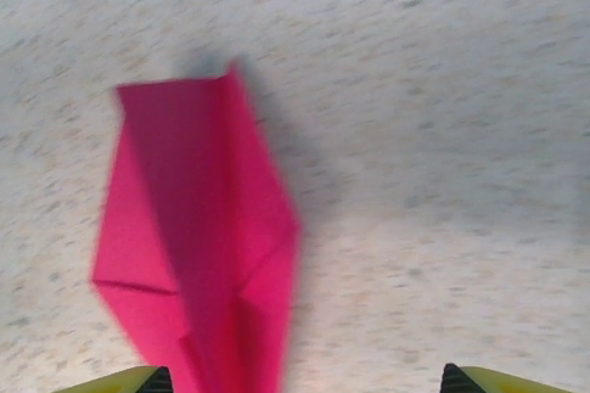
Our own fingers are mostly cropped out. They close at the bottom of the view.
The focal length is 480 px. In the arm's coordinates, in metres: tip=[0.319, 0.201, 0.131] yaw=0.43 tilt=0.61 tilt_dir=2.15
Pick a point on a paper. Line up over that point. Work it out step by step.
Paper: at (195, 260)
Going straight down, the gripper lands at: (335, 331)
Offset right in the picture ~ -0.057 m
Offset up in the picture ~ 0.030 m
Picture right, in the arm's axes = (cos(yaw), sin(yaw)) = (cos(0.43), sin(0.43)) = (0.909, 0.417)
Picture up, in the arm's axes = (-sin(yaw), cos(yaw)) = (-0.417, 0.909)
Move = offset right * picture right + offset up * picture up = -0.057 * (0.909, 0.417) + 0.030 * (-0.417, 0.909) = (-0.064, 0.004) m
New position = tip + move = (0.319, 0.201) + (-0.064, 0.004) = (0.255, 0.205) m
Distance to move = sqrt((-0.064)**2 + 0.004**2) = 0.064 m
Already lined up (within 0.02 m)? 0.064 >= 0.02, so no
